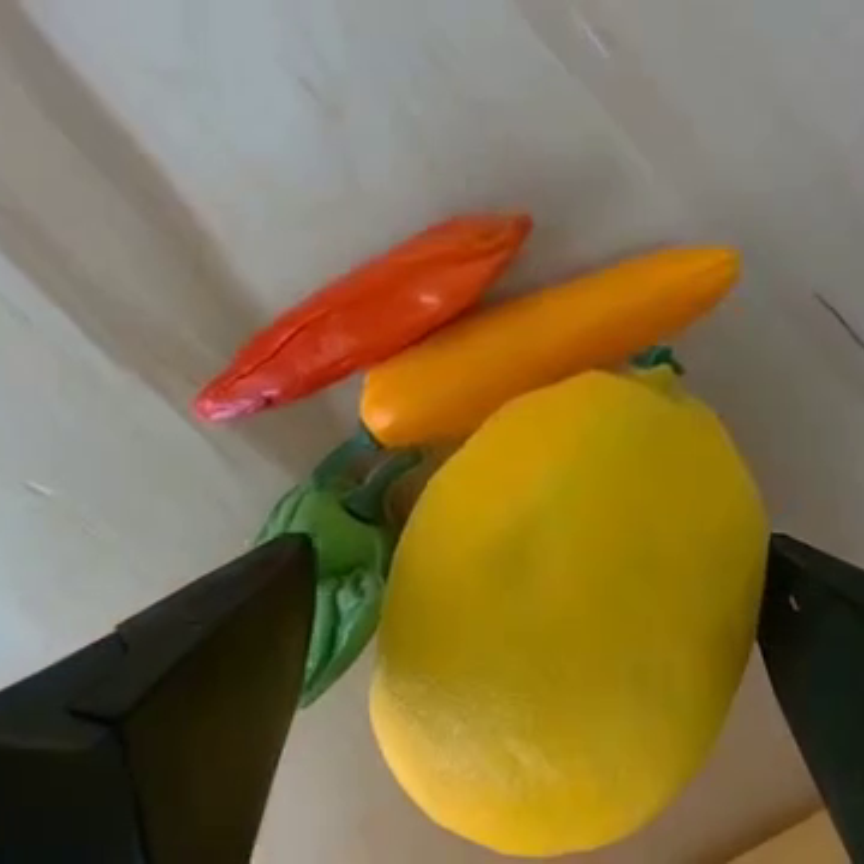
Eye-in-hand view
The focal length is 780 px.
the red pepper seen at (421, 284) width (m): 0.014
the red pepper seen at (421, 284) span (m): 0.059
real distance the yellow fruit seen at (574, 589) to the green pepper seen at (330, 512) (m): 0.044
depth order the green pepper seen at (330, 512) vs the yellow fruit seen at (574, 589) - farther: green pepper
